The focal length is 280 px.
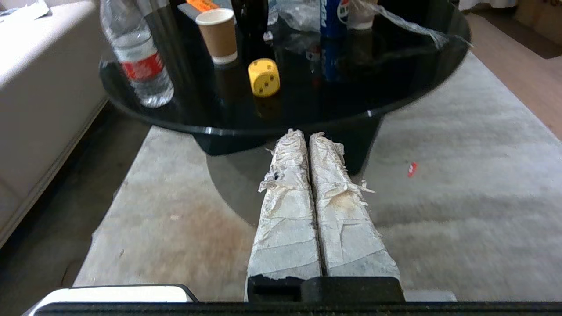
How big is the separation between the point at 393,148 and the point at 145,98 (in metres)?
0.796

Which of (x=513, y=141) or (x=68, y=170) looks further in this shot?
(x=68, y=170)

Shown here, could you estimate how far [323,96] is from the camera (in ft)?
1.669

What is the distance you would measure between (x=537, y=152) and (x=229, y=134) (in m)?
1.031

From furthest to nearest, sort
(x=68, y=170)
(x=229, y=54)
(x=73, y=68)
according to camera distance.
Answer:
(x=68, y=170) > (x=73, y=68) > (x=229, y=54)

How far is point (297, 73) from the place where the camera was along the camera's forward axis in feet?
1.887

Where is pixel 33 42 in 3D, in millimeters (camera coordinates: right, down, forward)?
(-752, -359, 850)

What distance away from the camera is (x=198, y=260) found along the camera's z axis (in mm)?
775

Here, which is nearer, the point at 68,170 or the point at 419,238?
the point at 419,238

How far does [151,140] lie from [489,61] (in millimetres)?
1573

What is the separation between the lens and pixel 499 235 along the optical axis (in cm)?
73.4

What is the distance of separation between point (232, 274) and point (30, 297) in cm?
54.5

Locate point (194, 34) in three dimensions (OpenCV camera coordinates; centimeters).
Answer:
(-23.9, -34.8, 77.6)

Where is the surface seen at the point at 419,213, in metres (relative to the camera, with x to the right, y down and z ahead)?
(0.394, 0.152, 0.802)

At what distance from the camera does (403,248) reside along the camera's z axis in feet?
2.415

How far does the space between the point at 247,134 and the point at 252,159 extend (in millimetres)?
568

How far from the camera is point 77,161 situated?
111.1cm

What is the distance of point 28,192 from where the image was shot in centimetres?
77.7

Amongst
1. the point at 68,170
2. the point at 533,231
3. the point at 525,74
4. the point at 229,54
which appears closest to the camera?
the point at 229,54

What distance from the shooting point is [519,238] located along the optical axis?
72.4 centimetres

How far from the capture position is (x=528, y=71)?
122.7 cm

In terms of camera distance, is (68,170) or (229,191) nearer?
(229,191)

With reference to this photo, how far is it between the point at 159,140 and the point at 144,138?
8.1cm
